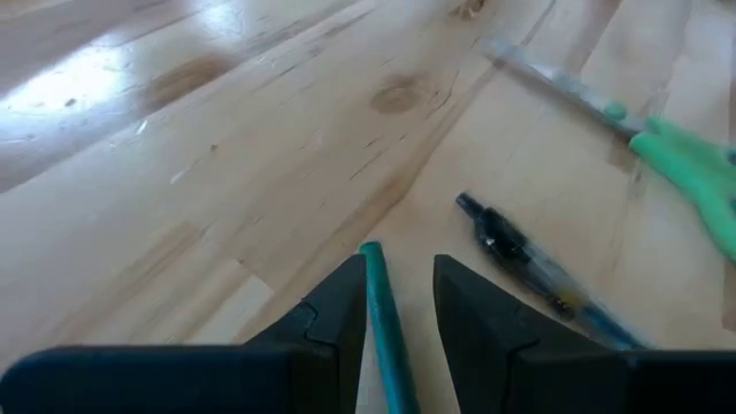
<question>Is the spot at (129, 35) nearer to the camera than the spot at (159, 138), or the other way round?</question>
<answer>the spot at (159, 138)</answer>
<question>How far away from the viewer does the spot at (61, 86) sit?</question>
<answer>~6 inches</answer>
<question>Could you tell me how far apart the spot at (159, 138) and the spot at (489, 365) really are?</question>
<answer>~5 inches</answer>
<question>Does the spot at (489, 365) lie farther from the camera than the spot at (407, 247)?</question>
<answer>no</answer>
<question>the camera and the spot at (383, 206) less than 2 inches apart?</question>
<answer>no</answer>
